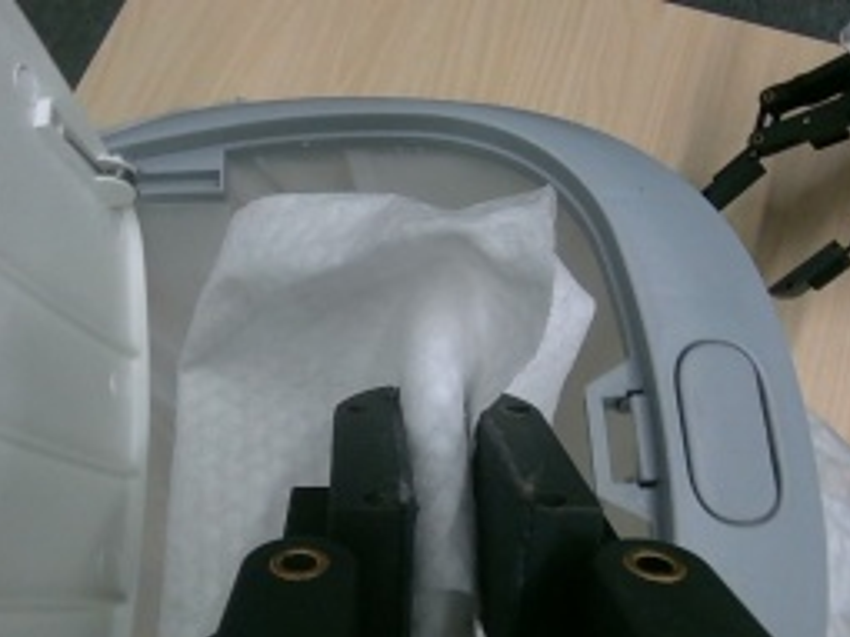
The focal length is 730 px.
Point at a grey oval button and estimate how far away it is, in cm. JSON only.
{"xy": [718, 375], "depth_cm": 16.4}
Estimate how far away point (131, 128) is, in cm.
19.2
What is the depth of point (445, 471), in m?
0.092
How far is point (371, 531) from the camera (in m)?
0.077
